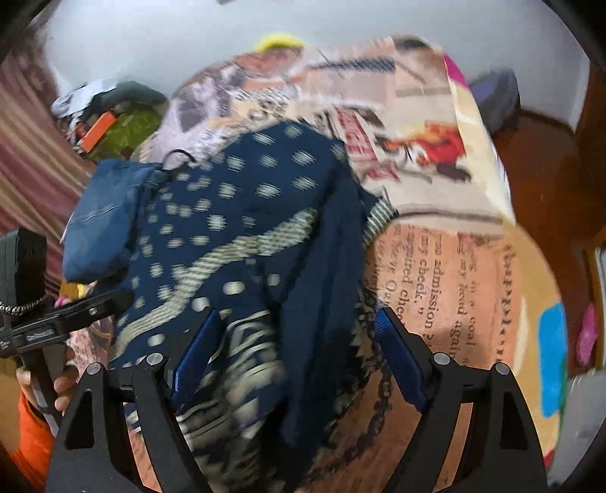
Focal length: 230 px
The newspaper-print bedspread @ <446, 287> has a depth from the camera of 13.2 cm.
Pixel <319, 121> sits 31.5 cm from the camera.
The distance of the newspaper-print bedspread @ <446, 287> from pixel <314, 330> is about 9.6 cm.
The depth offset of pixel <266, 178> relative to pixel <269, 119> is -24.2 cm.
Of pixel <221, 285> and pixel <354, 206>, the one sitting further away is pixel <354, 206>.
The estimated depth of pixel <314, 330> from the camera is 11.2 cm.
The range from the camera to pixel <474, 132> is 29.4 cm.
